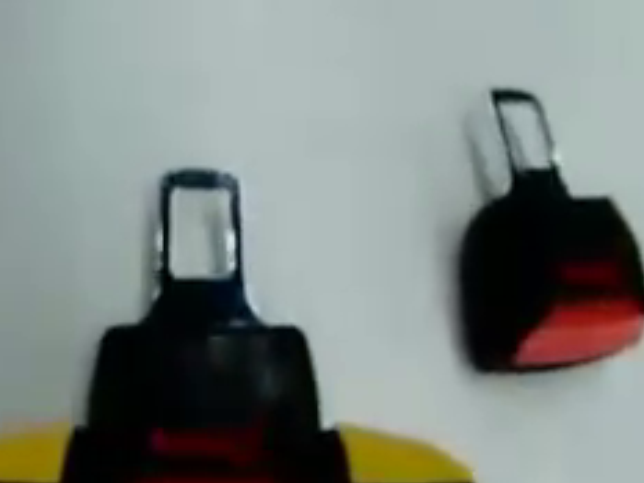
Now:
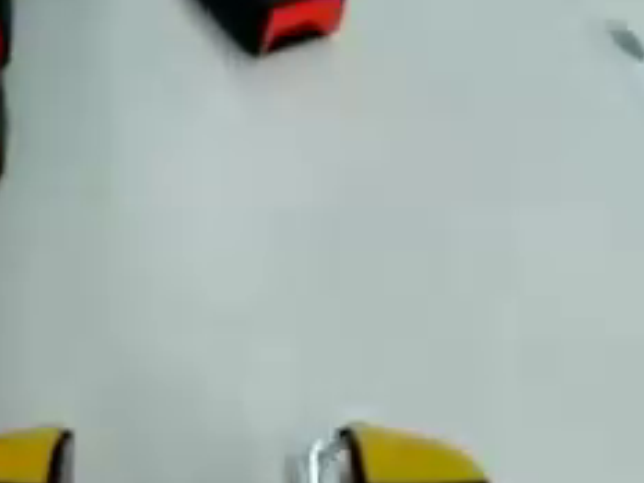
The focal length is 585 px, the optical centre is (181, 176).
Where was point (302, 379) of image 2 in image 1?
[458, 65]
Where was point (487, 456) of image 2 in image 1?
[627, 155]
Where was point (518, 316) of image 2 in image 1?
[626, 49]
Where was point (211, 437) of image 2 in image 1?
[388, 105]
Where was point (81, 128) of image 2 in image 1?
out of view
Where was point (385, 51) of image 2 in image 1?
out of view
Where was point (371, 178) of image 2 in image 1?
out of view
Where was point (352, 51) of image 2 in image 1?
out of view
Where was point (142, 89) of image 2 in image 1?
out of view
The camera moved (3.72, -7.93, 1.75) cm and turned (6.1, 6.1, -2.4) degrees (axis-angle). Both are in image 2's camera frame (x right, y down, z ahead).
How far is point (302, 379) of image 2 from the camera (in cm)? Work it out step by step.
In image 1: (458, 65)
Lens distortion: too large to triangulate
Depth ~ 17.6 cm
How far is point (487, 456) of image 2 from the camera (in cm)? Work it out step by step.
In image 1: (627, 155)
Lens distortion: too large to triangulate
Depth ~ 16.4 cm
